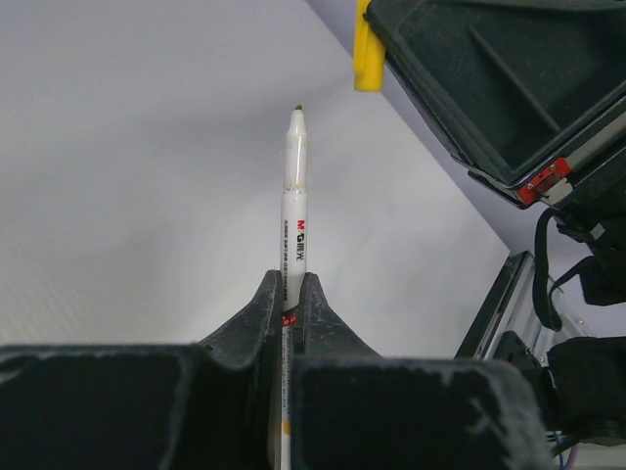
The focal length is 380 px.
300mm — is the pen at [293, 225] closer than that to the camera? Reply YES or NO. YES
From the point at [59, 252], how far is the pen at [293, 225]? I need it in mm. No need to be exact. 225mm
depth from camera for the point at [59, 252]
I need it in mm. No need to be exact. 274mm
